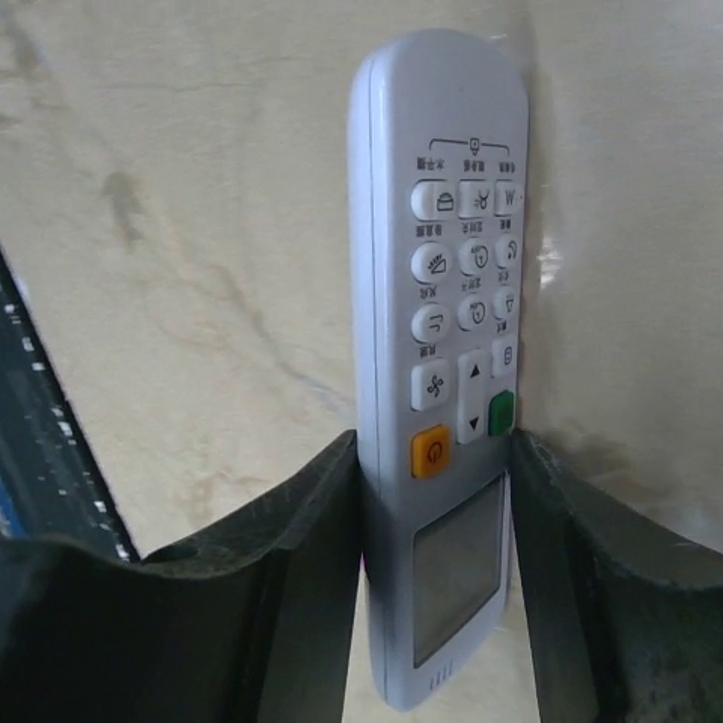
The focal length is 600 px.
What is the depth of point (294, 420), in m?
0.180
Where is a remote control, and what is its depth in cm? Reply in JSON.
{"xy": [439, 104], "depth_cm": 10.7}
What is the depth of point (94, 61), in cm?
17.3
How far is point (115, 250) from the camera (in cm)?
19.2
